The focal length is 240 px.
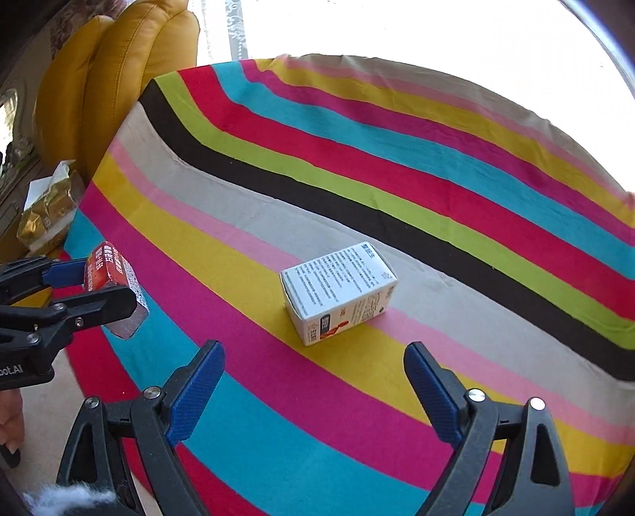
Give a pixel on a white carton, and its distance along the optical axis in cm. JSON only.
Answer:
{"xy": [337, 292], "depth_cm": 14.6}

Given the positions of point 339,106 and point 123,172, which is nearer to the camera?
point 123,172

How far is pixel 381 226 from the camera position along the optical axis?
242 mm

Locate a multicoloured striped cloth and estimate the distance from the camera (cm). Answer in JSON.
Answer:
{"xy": [437, 167], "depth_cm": 28.7}

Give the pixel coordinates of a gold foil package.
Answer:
(48, 210)

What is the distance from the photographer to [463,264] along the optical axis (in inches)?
8.31

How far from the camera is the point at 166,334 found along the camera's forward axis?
0.172 metres

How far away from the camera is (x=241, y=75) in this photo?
0.346 m

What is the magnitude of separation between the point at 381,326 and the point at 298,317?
0.070 m

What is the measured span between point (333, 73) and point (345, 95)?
0.065 meters

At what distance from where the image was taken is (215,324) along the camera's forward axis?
17.9 cm

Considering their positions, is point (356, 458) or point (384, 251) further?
point (384, 251)

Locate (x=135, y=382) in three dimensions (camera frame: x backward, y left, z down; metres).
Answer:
(-0.145, 0.144, 0.087)

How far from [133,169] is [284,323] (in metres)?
0.339

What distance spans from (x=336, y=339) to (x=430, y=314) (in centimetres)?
8.0

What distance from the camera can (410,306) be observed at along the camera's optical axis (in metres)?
0.185

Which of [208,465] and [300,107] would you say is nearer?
[208,465]

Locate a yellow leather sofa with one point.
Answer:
(107, 76)

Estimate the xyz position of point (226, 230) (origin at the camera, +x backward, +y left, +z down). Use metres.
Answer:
(-0.242, 0.092, -0.046)

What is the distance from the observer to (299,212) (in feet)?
0.837

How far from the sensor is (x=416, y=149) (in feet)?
0.994
